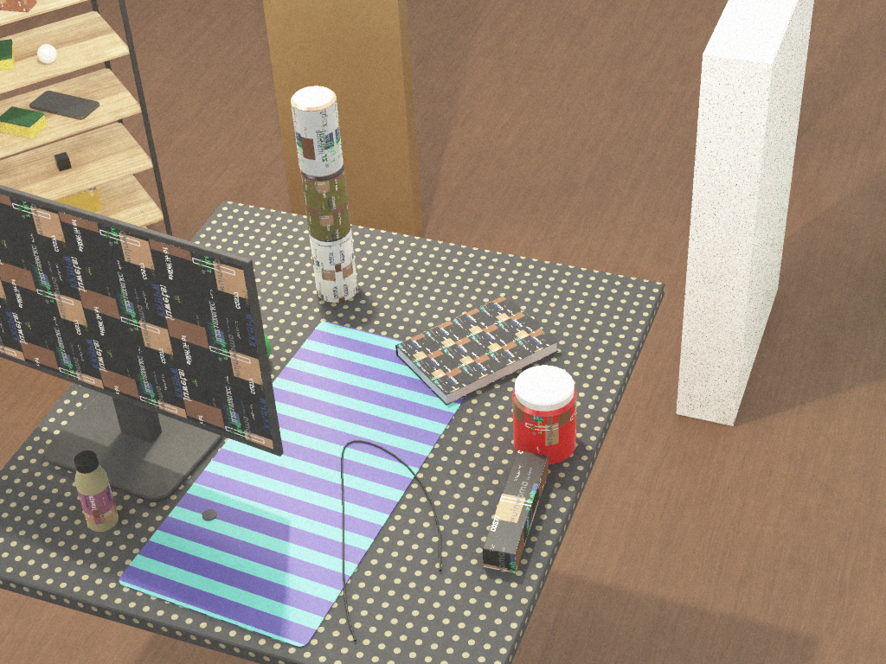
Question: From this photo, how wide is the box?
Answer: 0.05 m.

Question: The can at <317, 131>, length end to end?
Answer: 0.13 m.

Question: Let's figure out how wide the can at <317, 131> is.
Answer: 0.06 m.

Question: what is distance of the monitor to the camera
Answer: 1.98 m.

